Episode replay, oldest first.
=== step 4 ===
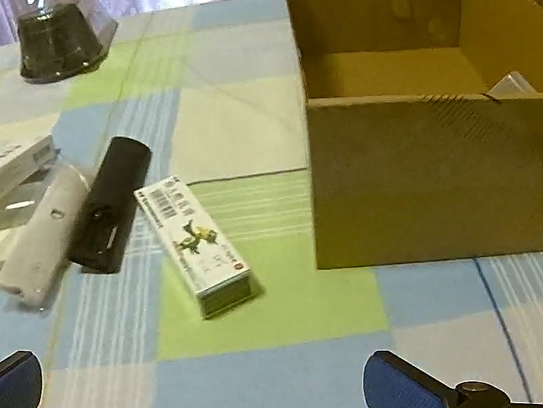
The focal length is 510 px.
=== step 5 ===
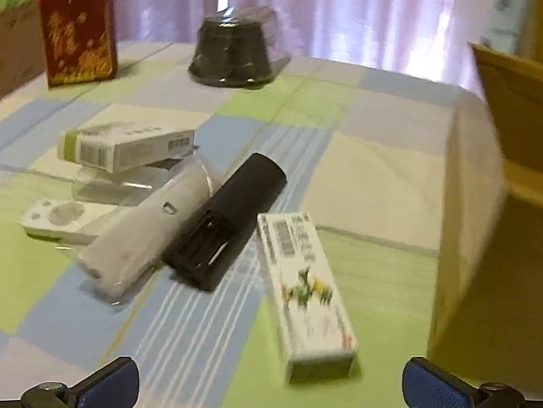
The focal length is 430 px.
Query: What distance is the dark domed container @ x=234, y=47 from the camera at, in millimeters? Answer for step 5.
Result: about 523 millimeters
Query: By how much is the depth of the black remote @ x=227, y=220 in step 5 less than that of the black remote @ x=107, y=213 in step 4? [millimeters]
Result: 96 millimeters
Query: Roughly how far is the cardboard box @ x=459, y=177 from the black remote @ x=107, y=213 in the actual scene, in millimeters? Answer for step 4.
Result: about 261 millimeters
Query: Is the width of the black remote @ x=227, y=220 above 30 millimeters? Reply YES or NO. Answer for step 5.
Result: YES
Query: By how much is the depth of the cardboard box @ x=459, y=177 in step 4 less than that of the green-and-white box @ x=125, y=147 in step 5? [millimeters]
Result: 46 millimeters
